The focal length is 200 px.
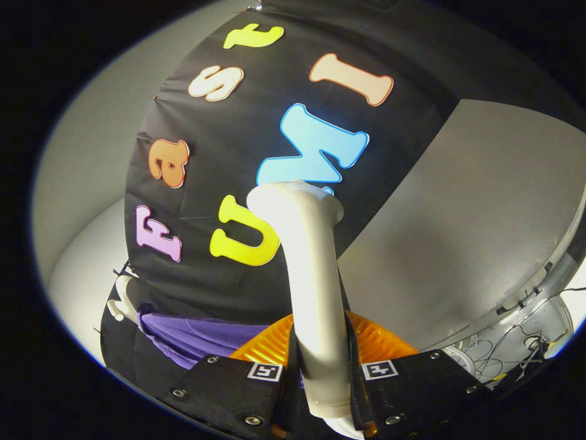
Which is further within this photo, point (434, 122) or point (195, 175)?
point (195, 175)

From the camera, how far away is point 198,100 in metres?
0.560

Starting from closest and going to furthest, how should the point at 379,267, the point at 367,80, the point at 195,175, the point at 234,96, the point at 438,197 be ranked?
1. the point at 438,197
2. the point at 379,267
3. the point at 367,80
4. the point at 234,96
5. the point at 195,175

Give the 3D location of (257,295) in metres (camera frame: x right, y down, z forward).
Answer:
(-0.172, 0.388, 0.844)

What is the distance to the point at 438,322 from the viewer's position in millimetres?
175

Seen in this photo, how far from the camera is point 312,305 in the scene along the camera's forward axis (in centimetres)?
10.7

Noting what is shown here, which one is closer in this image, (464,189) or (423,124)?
(464,189)

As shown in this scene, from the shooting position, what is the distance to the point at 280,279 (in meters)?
0.815

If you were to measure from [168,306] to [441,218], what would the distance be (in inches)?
52.94

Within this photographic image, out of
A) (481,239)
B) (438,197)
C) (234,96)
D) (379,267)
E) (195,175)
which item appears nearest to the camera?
(481,239)

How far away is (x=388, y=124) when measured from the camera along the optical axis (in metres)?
0.547

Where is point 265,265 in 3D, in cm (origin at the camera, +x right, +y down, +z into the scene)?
(-12.1, 21.8, 82.0)

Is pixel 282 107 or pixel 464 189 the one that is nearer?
pixel 464 189

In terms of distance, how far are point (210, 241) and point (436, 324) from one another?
84.7 centimetres

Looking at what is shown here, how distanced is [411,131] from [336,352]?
2.440 feet

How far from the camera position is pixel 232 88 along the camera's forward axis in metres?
0.536

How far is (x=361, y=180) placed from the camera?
25.73 inches

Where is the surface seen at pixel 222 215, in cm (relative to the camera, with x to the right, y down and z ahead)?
(-28.2, -2.3, 76.4)

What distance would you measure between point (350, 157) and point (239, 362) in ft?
2.207

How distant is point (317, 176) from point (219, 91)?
52.5cm

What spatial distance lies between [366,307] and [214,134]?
2.452 feet

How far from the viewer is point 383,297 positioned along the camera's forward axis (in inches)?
11.40

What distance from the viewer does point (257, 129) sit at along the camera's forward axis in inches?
23.94
